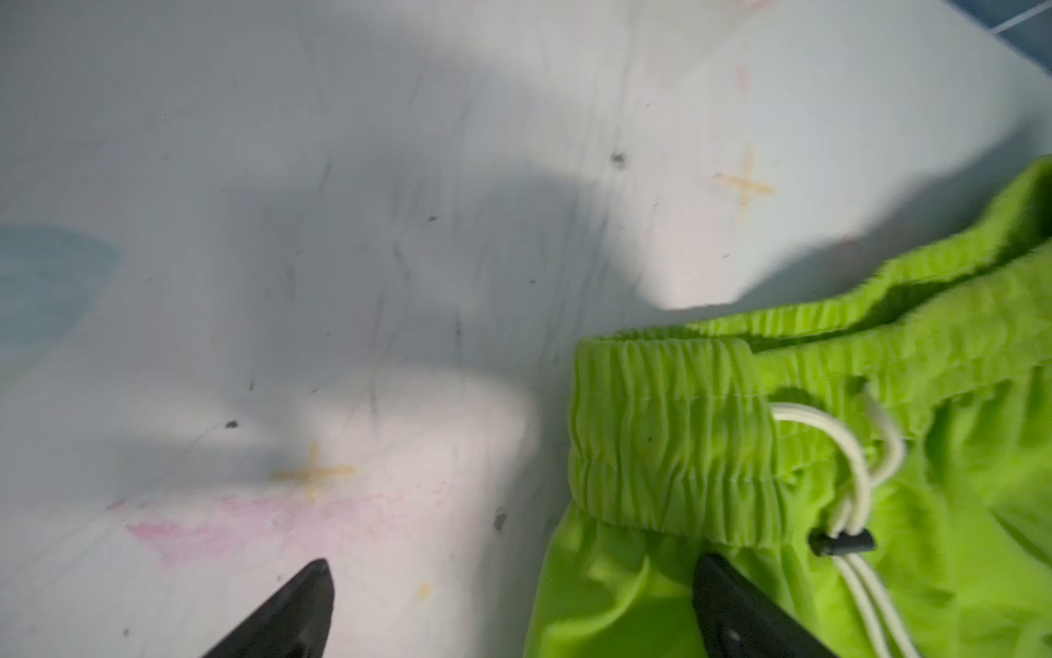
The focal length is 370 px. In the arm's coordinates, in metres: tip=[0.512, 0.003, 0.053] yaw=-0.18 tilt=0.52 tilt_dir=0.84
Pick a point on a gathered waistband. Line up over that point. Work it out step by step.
Gathered waistband: at (672, 439)
Going straight down, the gripper lands at: (477, 509)
Offset right in the picture: about 0.045 m
Offset up in the picture: about 0.030 m
Picture right, in the arm's axes = (cos(yaw), sin(yaw)) = (cos(-0.18), sin(-0.18)) = (0.984, -0.179)
Picture up, in the arm's axes = (-sin(yaw), cos(yaw)) = (0.179, 0.984)
Move = offset right * picture right + offset up * picture up = 0.045 * (0.984, -0.179) + 0.030 * (0.179, 0.984) = (0.050, 0.021) m
New position = tip + move = (0.512, 0.003) + (0.050, 0.021) = (0.562, 0.024) m
Length of the move = sqrt(0.050^2 + 0.021^2) = 0.054 m
Already lined up (within 0.02 m)? 0.054 >= 0.02, so no
